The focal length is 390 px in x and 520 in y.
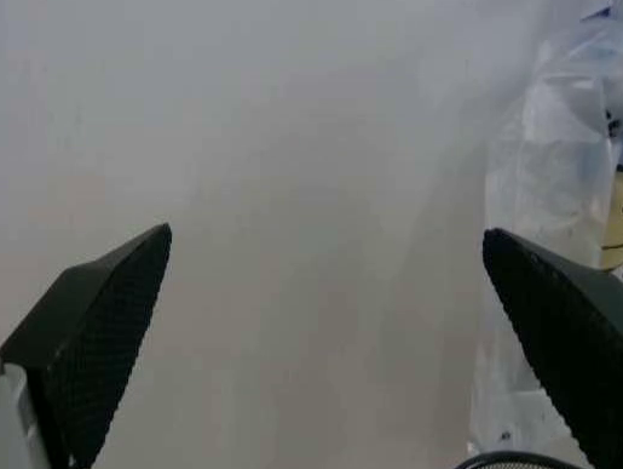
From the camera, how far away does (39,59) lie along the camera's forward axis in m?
0.47

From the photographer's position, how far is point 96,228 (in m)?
0.51

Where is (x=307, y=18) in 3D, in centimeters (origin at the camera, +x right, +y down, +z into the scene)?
(-0.5, -19.1, 46.4)

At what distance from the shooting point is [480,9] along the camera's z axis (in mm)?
464

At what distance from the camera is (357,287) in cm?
52.9

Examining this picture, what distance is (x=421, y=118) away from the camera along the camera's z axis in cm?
48.7

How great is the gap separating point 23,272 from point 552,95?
0.68m

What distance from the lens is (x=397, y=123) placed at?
488 mm

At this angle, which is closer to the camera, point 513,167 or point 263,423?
point 513,167

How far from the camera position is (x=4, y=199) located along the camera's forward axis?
1.660ft

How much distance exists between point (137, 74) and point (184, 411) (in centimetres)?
35.6

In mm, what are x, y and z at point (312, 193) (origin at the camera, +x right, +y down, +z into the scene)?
(0, -39, 504)

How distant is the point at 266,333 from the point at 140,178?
0.23m

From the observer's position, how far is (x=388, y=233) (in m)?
0.52

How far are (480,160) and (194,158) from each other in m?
0.36

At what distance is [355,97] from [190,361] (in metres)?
0.35

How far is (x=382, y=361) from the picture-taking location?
0.55 metres

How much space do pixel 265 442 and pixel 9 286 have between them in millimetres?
401

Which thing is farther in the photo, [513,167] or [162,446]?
[162,446]

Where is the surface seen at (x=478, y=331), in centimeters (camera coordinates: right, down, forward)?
(22.7, 9.9, 54.3)
